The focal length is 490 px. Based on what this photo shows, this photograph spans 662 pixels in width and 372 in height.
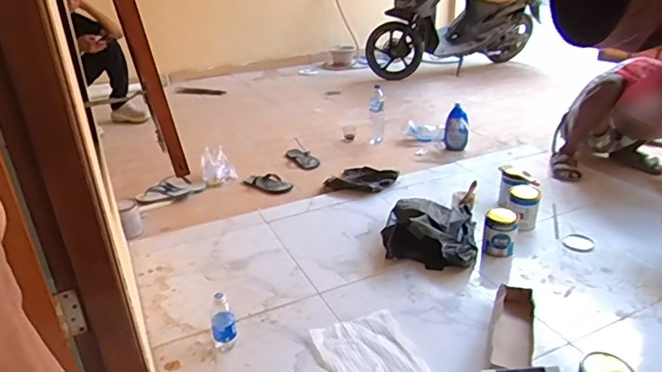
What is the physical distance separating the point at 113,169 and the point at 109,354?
5.768 ft

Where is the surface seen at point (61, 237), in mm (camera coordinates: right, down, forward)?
(-459, 87, 839)

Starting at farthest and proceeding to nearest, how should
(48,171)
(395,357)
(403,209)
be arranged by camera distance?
(403,209), (395,357), (48,171)

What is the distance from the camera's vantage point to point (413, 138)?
2.666 m

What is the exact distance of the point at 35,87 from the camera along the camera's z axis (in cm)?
73.5

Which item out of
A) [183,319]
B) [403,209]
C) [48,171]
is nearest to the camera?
[48,171]

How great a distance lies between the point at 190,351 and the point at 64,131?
0.752 metres

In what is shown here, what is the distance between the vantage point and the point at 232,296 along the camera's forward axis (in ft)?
4.899

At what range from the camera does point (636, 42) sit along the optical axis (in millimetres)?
244

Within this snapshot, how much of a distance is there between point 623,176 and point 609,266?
723 mm

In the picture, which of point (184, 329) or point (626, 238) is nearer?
point (184, 329)

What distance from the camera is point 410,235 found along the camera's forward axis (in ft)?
5.257

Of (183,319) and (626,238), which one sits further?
(626,238)

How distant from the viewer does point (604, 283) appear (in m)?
1.543

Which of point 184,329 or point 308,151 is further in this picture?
point 308,151

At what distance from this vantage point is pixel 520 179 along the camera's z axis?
6.288ft

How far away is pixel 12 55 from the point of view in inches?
28.05

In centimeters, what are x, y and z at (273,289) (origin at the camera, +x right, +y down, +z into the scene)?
(-17.9, 32.3, 154.2)

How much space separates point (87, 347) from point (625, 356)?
1266 millimetres

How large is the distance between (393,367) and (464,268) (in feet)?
1.566

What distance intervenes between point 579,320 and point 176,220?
4.787 ft

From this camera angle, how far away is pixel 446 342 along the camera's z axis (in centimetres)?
129.7

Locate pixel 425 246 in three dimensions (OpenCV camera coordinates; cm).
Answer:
(30.7, 19.7, 160.1)
